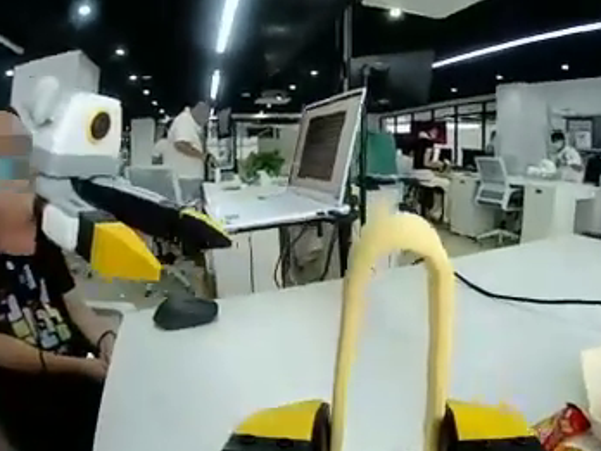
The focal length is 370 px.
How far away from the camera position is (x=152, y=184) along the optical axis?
101.81 inches

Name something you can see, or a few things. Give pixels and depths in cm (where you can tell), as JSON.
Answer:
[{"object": "white table", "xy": [234, 363], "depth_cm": 39.1}, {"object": "seated person", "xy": [26, 320]}]

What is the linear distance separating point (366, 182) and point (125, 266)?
184.9 cm

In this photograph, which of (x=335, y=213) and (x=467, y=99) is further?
(x=467, y=99)

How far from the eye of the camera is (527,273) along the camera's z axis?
60.0cm

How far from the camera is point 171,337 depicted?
1.512 ft

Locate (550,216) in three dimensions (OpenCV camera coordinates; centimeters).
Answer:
(222.2, -9.8, 271.3)

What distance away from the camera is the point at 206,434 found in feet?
0.89

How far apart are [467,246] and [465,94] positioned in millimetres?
3007

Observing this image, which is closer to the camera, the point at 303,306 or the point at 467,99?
the point at 303,306

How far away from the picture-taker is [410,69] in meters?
1.83

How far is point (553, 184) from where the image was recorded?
282.1 cm

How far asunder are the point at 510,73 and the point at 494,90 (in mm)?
405

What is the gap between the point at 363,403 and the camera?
30.2 cm

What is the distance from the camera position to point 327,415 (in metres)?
0.10

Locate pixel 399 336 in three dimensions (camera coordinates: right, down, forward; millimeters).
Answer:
(120, 138, 425)

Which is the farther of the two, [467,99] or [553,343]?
[467,99]
